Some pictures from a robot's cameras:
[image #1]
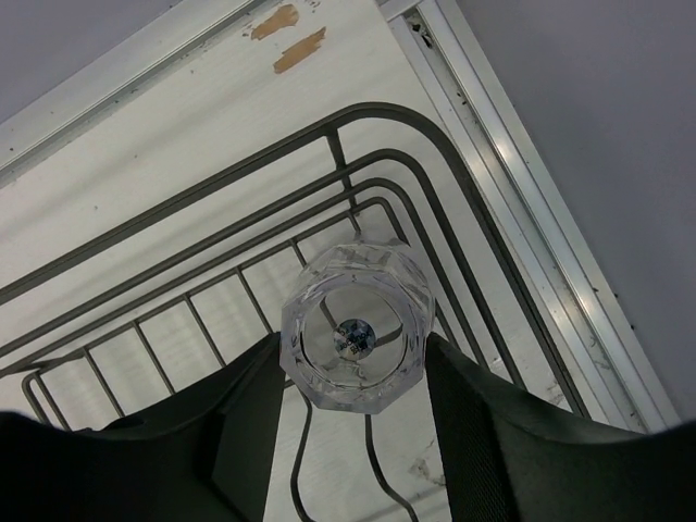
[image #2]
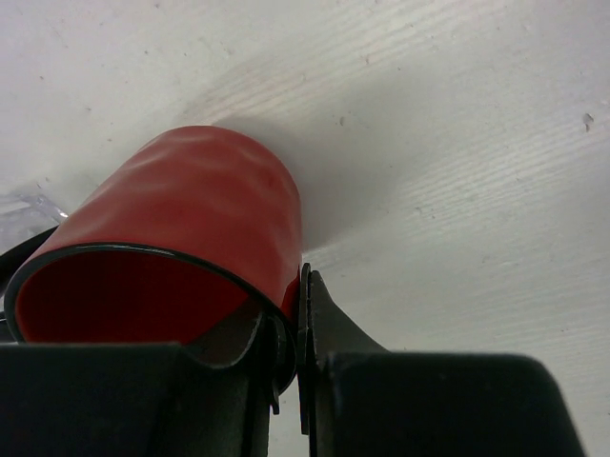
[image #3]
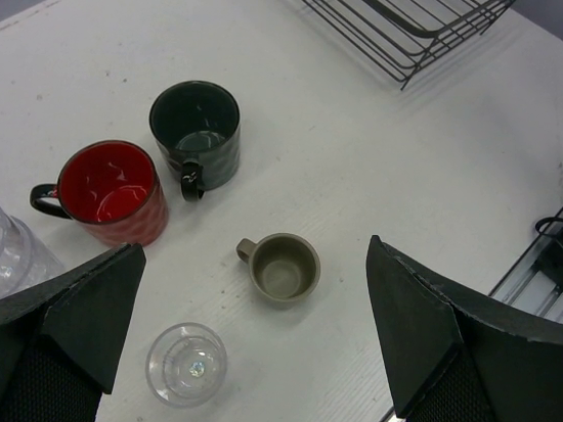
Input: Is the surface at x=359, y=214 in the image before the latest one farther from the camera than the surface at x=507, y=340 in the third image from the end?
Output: No.
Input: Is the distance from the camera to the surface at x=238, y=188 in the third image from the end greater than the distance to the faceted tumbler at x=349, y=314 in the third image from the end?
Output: Yes.
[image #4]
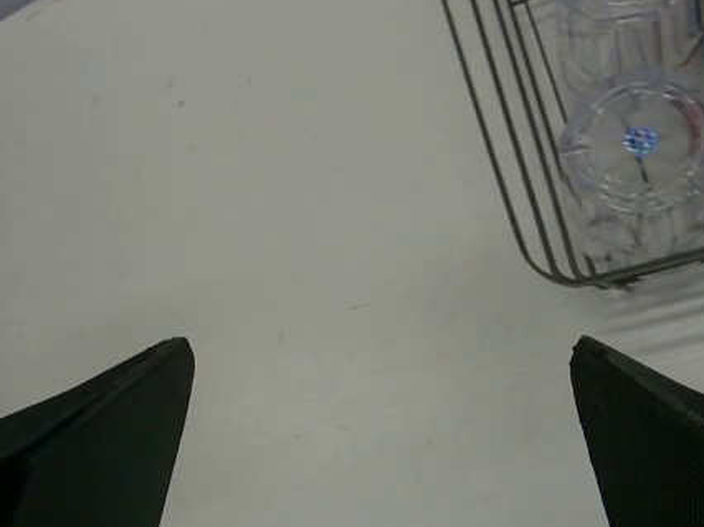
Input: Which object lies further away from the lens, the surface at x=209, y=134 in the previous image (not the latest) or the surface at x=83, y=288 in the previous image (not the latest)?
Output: The surface at x=209, y=134 in the previous image (not the latest).
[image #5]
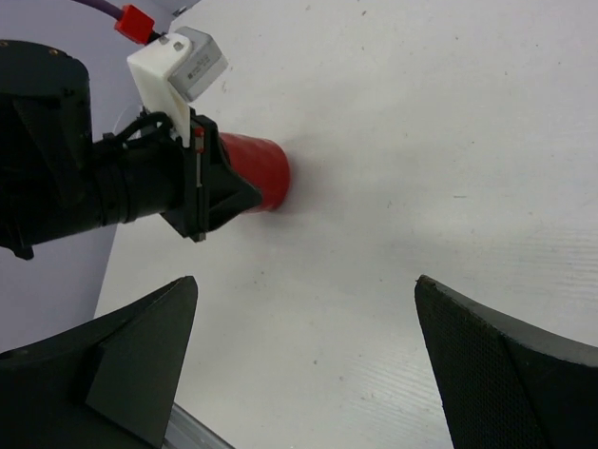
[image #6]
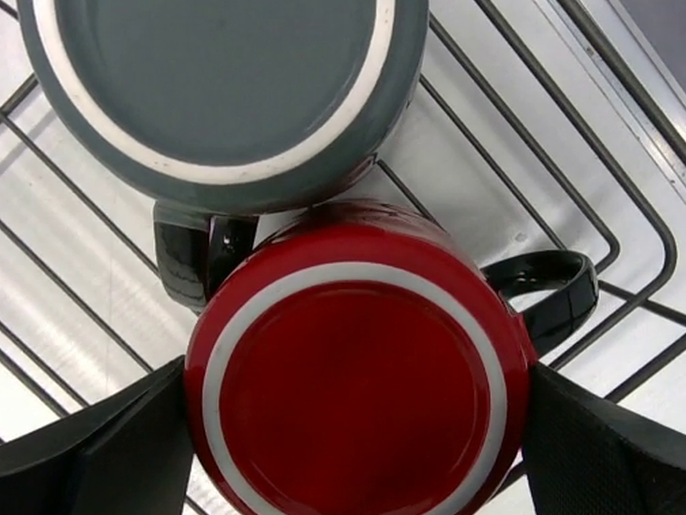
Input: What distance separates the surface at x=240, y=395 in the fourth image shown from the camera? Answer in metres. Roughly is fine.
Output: Around 0.46m.
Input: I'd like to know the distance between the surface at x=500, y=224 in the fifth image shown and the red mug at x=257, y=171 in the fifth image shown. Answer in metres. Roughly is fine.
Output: Around 0.23m.
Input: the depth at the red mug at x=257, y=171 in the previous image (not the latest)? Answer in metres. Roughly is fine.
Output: Around 0.39m.
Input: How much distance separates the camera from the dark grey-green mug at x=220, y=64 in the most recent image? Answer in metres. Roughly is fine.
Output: Around 0.11m.
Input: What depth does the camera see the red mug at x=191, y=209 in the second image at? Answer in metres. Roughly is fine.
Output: Around 0.11m.
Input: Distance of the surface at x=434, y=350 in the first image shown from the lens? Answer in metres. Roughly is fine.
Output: Around 0.13m.
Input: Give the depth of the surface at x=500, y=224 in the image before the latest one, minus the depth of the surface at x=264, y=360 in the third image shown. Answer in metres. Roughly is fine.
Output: -0.12m.
